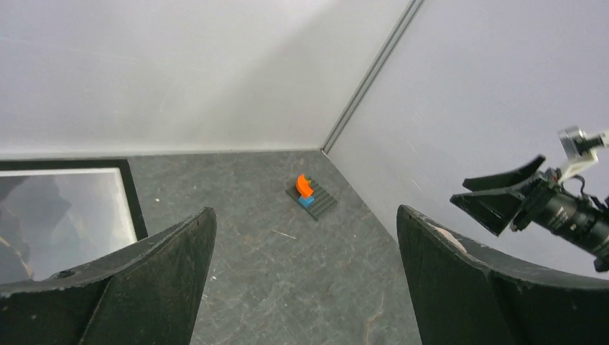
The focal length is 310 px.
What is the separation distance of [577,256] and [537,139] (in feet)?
0.895

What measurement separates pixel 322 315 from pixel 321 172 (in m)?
0.515

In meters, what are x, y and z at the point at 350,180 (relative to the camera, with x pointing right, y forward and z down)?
(0.150, 1.152, 0.024)

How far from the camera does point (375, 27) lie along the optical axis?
36.69 inches

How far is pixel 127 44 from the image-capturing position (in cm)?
61.3

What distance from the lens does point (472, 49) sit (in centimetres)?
81.6

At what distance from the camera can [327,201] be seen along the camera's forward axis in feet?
3.163

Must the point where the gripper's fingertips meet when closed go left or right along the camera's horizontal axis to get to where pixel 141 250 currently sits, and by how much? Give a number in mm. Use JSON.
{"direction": "left", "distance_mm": 48}

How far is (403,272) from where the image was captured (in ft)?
2.936

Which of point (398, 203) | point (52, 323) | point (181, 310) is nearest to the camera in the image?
point (52, 323)

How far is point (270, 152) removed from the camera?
3.378ft

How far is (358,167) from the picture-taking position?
111.9 cm

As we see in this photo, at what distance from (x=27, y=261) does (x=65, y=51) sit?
14.69 inches

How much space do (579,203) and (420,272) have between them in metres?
0.419

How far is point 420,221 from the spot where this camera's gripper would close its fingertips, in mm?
54

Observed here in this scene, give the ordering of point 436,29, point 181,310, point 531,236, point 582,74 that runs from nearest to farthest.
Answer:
point 181,310
point 582,74
point 531,236
point 436,29

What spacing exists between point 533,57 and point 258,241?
0.775 metres

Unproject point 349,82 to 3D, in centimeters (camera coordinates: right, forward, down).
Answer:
(13.4, 104.3, -30.6)

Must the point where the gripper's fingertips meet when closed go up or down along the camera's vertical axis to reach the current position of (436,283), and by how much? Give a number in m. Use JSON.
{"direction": "down", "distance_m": 0.018}

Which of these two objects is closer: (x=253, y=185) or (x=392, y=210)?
(x=253, y=185)

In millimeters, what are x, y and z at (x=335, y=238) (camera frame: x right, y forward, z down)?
(73, 868, 182)

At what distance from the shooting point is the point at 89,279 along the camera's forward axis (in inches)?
2.67

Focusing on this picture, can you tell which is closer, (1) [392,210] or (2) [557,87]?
(2) [557,87]

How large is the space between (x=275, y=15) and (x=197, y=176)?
0.442 meters

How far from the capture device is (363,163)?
1.104 metres

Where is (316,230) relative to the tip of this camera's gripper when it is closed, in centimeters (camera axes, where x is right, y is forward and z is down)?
(2.1, 71.0, 13.8)

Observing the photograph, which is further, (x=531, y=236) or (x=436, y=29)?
(x=436, y=29)
